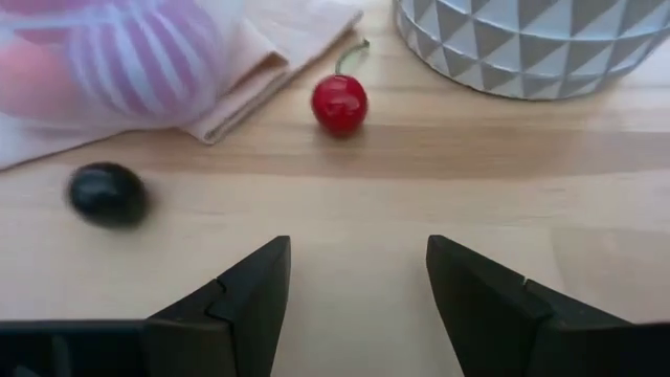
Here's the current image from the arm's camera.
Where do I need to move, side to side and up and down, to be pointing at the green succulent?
Right by 6.4 cm and up by 6.3 cm.

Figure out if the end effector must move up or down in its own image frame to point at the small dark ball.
Up.

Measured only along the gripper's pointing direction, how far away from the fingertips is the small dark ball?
1.4 cm.

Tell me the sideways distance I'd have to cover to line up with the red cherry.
Left by 0.8 cm.

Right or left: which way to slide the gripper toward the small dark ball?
Left.

